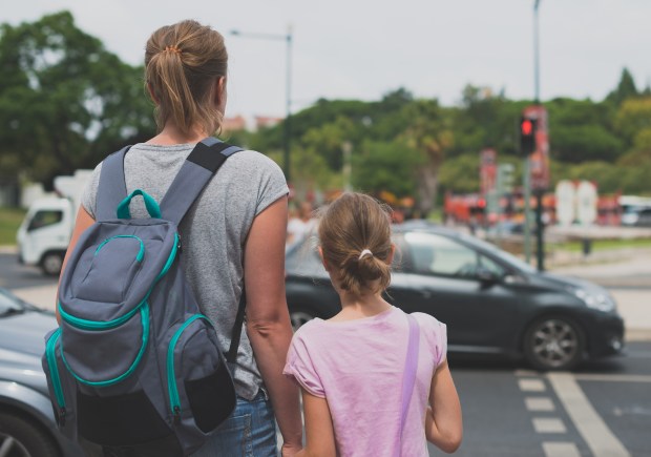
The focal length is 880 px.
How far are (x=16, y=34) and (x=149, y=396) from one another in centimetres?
5482

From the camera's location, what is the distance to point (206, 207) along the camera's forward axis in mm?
1920

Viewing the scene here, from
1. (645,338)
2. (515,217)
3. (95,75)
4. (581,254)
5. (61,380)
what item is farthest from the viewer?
(515,217)

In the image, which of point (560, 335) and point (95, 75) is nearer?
point (560, 335)

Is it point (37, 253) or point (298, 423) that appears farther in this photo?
point (37, 253)

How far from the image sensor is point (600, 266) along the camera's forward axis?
2808 cm

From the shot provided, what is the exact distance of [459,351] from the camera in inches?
346

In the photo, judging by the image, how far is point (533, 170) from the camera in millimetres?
18156

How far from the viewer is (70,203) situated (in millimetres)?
23203

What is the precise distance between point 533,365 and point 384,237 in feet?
23.6

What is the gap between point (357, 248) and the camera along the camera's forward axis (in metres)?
2.06

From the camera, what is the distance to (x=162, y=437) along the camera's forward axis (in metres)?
1.77

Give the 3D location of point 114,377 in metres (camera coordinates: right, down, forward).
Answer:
(-0.41, 0.29, 1.72)

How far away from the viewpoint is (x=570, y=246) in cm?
4266

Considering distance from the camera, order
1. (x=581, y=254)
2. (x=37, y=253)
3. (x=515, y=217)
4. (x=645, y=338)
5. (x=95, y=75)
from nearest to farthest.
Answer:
(x=645, y=338) → (x=37, y=253) → (x=581, y=254) → (x=95, y=75) → (x=515, y=217)

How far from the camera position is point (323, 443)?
2.01 m

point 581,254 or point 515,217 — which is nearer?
point 581,254

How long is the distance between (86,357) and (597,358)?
7.82 m

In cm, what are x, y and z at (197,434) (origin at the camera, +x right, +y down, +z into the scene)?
(-26, 42, 181)

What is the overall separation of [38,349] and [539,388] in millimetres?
5359

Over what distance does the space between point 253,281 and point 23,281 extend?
70.3 feet

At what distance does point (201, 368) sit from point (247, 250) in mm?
287

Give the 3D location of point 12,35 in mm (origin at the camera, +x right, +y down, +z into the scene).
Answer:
(-18545, -11431, 52031)
